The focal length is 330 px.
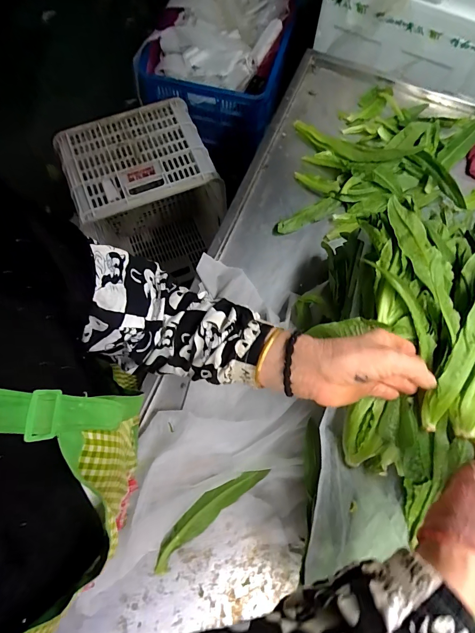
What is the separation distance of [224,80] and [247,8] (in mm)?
304

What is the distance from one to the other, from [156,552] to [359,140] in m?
0.82

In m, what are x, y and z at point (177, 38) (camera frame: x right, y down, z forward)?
(-0.184, -0.853, 1.027)

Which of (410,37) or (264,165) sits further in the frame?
(410,37)

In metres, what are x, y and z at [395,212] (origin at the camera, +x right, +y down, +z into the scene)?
(0.204, -0.135, 0.433)

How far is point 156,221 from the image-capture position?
4.946 feet

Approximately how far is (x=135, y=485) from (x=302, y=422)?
0.847 feet

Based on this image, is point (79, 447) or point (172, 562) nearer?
point (79, 447)

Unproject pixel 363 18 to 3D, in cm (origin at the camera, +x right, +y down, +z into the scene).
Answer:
(32.4, -76.6, 86.1)

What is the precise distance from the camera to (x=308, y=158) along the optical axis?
26.13 inches

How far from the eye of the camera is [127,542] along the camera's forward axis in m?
0.46

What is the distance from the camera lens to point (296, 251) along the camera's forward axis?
0.63 meters

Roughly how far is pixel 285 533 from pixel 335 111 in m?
0.81

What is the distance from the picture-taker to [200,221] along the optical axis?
1484mm

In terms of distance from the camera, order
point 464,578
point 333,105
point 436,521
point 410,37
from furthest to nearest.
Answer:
point 410,37, point 333,105, point 436,521, point 464,578

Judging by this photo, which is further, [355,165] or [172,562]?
[355,165]

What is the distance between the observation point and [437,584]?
0.22 meters

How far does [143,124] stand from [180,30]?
13.12 inches

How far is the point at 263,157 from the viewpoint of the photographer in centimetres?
67.5

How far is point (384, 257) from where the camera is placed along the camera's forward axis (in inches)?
16.18

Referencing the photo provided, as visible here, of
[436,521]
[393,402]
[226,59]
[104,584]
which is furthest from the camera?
[226,59]

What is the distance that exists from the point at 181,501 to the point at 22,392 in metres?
0.37

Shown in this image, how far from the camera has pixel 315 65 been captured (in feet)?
2.44
